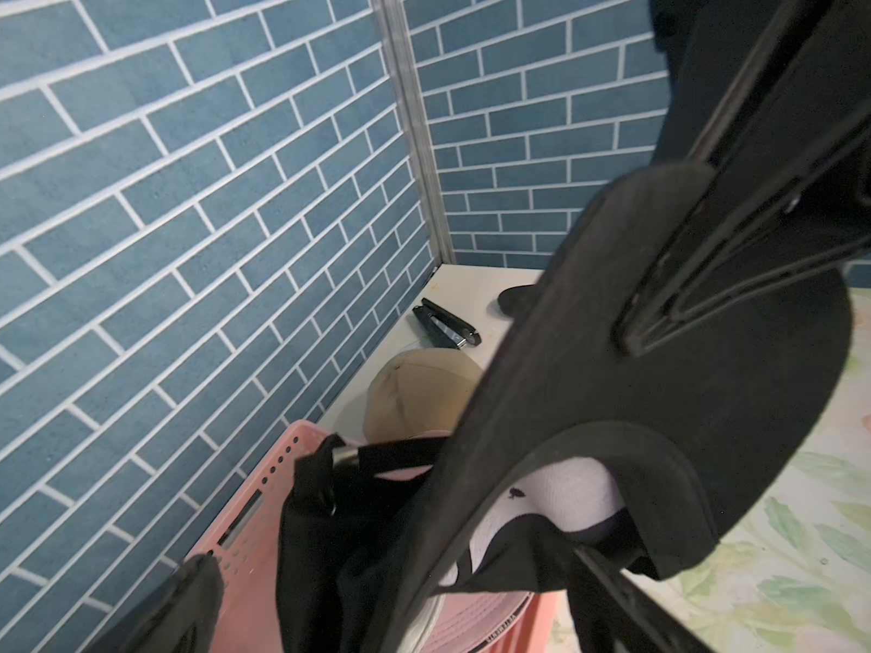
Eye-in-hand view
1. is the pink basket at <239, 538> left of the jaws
Yep
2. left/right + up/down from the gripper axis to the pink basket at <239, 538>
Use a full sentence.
To center the pink basket at <239, 538> on the tool axis, the gripper moves 7.0 inches left and 11.4 inches down.
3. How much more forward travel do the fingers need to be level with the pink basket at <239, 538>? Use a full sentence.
For the fingertips to be even with the pink basket at <239, 538>, the arm must advance 8.9 inches.
